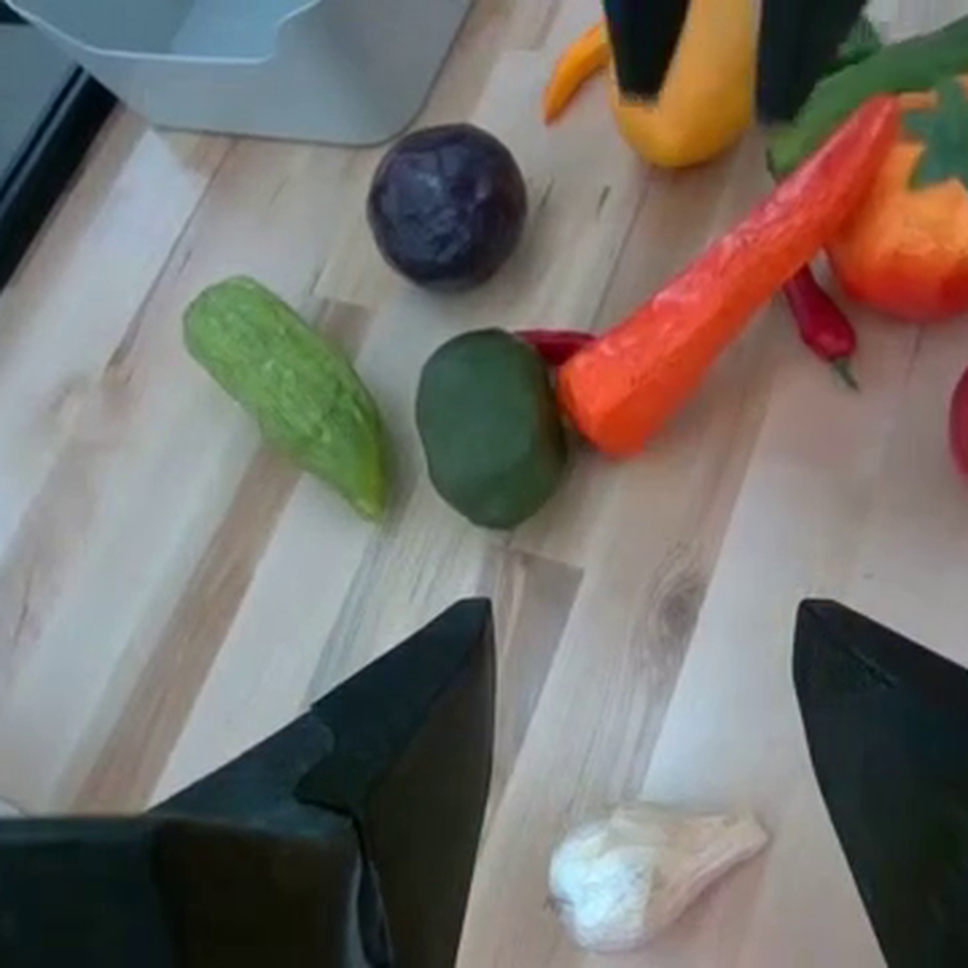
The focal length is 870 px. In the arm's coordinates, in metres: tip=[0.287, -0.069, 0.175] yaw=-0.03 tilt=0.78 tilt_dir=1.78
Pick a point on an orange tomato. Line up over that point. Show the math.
Orange tomato: at (961, 200)
Spot straight below the gripper: (731, 780)
Error right in the picture ≈ 0.085 m
Error up in the picture ≈ 0.162 m
Picture right, in the arm's axes = (cos(yaw), sin(yaw)) = (cos(-0.03), sin(-0.03)) = (1.000, -0.030)
Picture up, in the arm's axes = (-sin(yaw), cos(yaw)) = (0.030, 1.000)
Move = error right · picture right + error up · picture up = 0.085 · (1.000, -0.030) + 0.162 · (0.030, 1.000) = (0.090, 0.159) m
New position = tip + move = (0.287, -0.069) + (0.090, 0.159) = (0.377, 0.090) m
Length of the move = √(0.090² + 0.159²) = 0.183 m
Lined up to begin with (within 0.02 m)? 0.183 ≥ 0.02, so no
